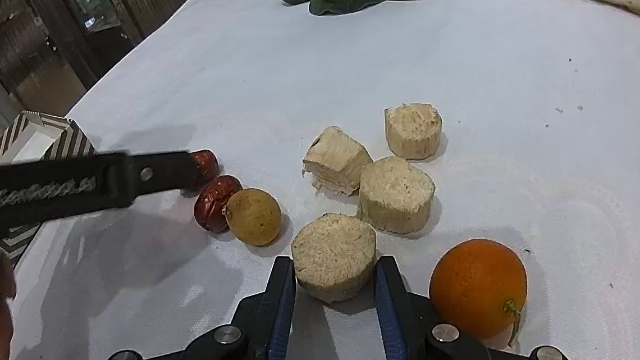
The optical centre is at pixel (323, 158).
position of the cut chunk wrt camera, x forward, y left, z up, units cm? (11.6, -0.2, -2.4)
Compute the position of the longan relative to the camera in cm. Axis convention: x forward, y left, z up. (13.9, 3.0, -1.4)
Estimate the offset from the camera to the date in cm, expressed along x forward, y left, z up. (15.1, 5.1, -1.3)
